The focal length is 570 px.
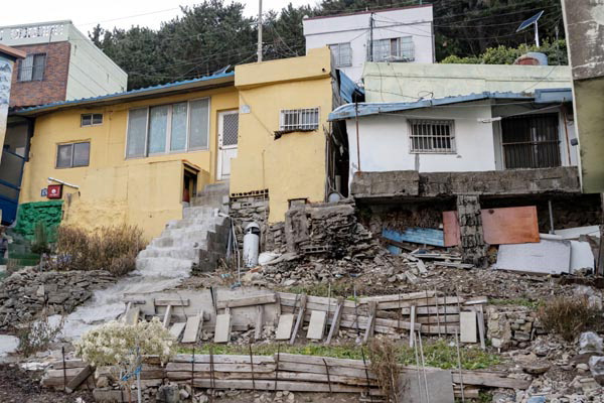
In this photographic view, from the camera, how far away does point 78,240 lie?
14.6 meters

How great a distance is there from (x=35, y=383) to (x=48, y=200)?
11.2m

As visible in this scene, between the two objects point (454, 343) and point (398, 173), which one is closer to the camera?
point (454, 343)

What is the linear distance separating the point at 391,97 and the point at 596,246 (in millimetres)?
7790

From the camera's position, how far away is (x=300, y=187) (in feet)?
48.3

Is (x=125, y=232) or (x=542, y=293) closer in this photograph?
(x=542, y=293)

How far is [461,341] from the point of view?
920 cm

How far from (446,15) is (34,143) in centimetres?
2123

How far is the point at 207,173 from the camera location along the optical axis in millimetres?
17219

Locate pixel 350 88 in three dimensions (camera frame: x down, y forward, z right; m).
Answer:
(-3.57, 17.89, 1.54)

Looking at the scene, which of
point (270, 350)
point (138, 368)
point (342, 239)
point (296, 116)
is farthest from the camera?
point (296, 116)

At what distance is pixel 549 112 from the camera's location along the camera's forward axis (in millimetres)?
15188

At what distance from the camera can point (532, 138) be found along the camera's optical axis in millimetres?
15312

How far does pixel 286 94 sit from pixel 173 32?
810 inches

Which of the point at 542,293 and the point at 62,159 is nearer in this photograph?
the point at 542,293

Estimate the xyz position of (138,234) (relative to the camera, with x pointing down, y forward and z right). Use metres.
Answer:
(0.89, 15.44, -4.45)

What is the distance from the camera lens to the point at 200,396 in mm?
7734

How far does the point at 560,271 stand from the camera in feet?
42.3

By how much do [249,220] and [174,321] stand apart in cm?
489

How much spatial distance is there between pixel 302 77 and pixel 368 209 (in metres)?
4.36

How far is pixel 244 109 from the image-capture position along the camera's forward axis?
1656cm

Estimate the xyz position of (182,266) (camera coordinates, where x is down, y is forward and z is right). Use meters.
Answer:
(1.54, 13.43, -2.82)

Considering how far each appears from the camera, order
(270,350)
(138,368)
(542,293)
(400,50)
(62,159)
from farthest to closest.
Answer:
(400,50) > (62,159) > (542,293) > (270,350) > (138,368)
